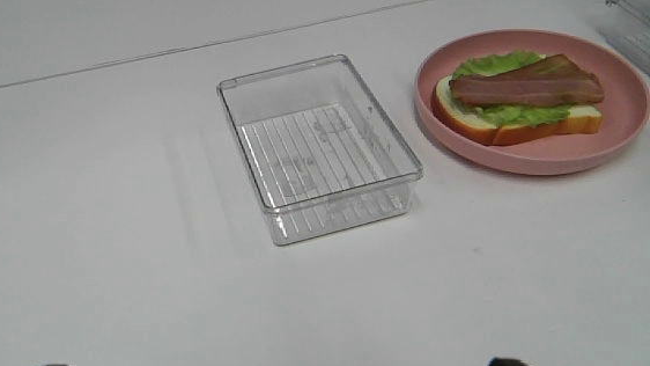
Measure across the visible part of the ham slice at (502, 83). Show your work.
True size ≈ 13.7 cm
Opposite edges: (450, 87), (595, 77)
Apparent size = √((595 - 450)² + (87 - 77)²) = 145 px
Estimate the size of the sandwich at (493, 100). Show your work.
True size ≈ 15.2 cm
Opposite edges: (433, 109), (600, 85)
Apparent size = √((600 - 433)² + (109 - 85)²) = 169 px
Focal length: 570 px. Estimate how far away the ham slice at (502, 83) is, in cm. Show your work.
Depth = focal length · true size / apparent size = 570 · 13.7 / 145 = 53.9 cm
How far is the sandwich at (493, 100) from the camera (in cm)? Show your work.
Depth = focal length · true size / apparent size = 570 · 15.2 / 169 = 51.3 cm
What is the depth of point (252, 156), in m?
0.55
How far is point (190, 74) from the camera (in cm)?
65.5
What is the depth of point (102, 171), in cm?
55.2
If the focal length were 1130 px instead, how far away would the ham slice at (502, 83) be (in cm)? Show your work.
Depth = focal length · true size / apparent size = 1130 · 13.7 / 145 = 106.8 cm
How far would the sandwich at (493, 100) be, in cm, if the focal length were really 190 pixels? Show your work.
Depth = focal length · true size / apparent size = 190 · 15.2 / 169 = 17.1 cm
